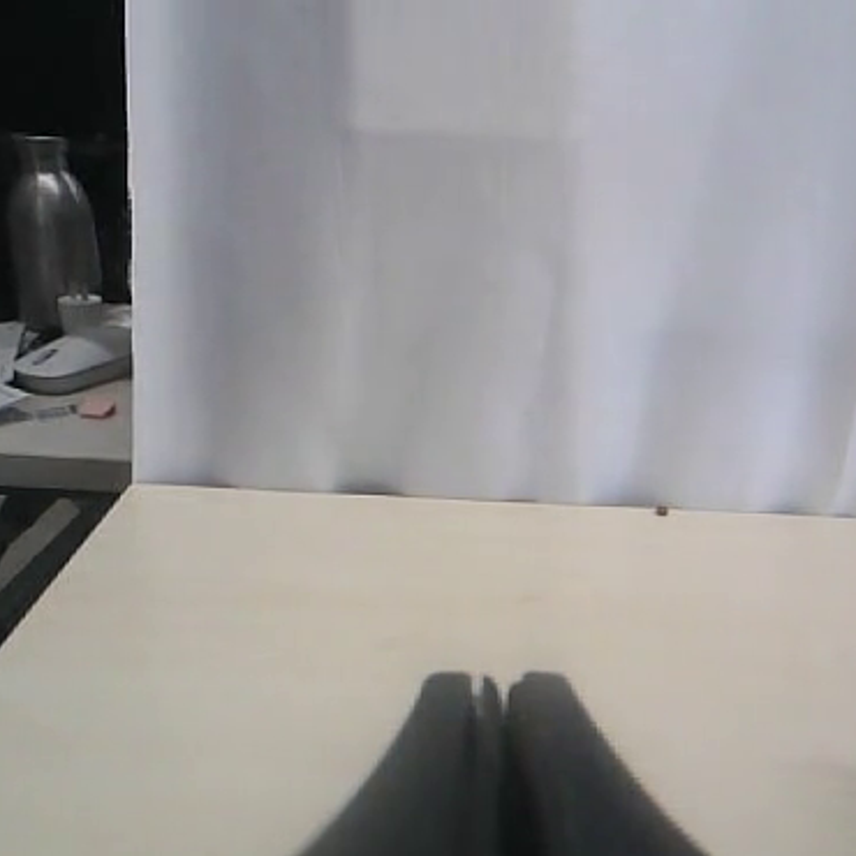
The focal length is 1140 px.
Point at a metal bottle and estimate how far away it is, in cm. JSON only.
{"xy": [49, 218], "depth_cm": 94.5}
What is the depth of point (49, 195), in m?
0.94
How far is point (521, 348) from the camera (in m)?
0.66
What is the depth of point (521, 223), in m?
0.63
